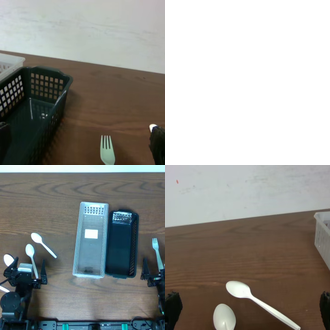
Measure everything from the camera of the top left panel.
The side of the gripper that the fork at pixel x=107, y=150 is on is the right.
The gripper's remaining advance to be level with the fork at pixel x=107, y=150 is 13 cm.
